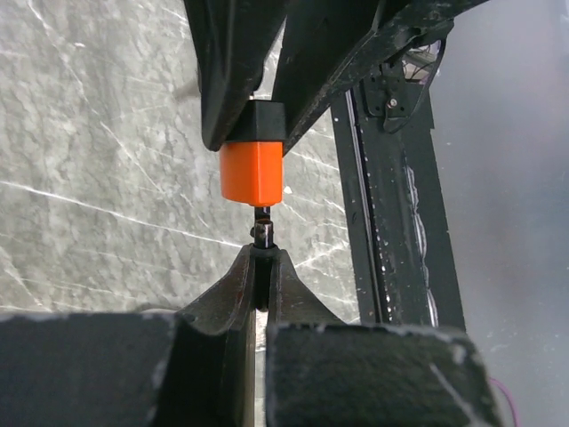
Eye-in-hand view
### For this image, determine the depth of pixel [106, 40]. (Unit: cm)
36.0 centimeters

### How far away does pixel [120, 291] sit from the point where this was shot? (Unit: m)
0.337 meters

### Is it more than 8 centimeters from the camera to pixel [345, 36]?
yes

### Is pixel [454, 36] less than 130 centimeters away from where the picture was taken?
yes

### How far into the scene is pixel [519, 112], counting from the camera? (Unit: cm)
56.3 centimeters

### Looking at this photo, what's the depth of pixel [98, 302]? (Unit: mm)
329 millimeters

